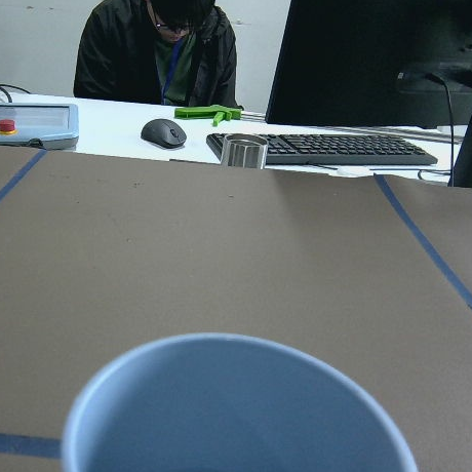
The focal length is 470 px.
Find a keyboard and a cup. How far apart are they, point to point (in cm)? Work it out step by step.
Keyboard: at (305, 148), depth: about 93.0 cm
Cup: at (243, 149), depth: about 59.3 cm
Difference in the image plane: about 18.3 cm
Depth difference = 93.0 - 59.3 = 33.7 cm
Straight-line distance = sqrt(difference in the image plane^2 + depth difference^2) = sqrt(18.3^2 + 33.7^2) = 38.3 cm
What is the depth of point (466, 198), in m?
0.539
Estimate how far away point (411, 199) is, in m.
0.523
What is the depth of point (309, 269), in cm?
38.2
